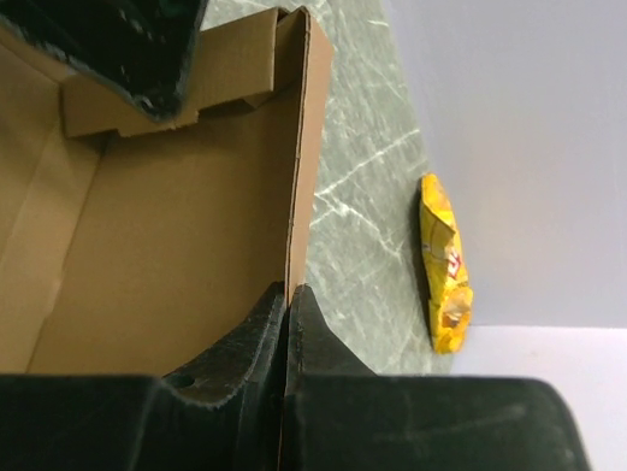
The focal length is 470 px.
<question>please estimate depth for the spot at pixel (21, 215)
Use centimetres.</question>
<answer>20.6</answer>
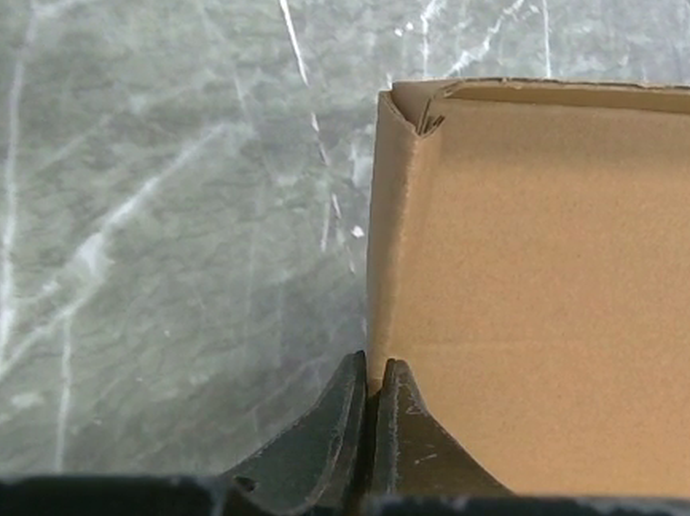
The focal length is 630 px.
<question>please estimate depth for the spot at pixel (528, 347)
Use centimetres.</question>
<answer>17.1</answer>
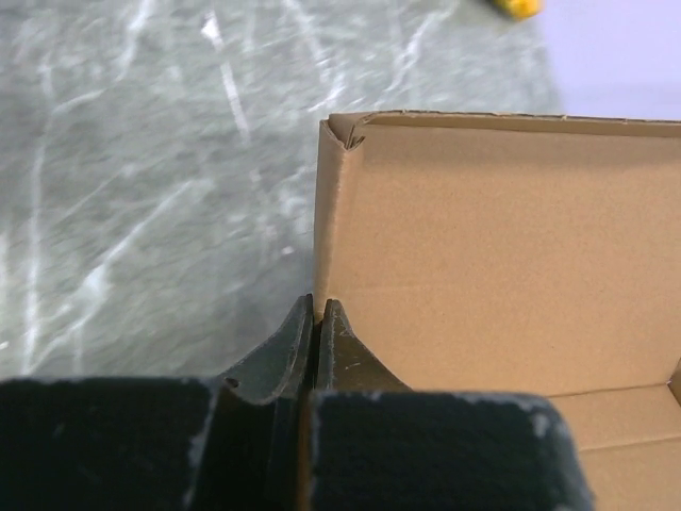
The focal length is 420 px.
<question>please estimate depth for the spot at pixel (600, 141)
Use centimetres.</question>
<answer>18.3</answer>
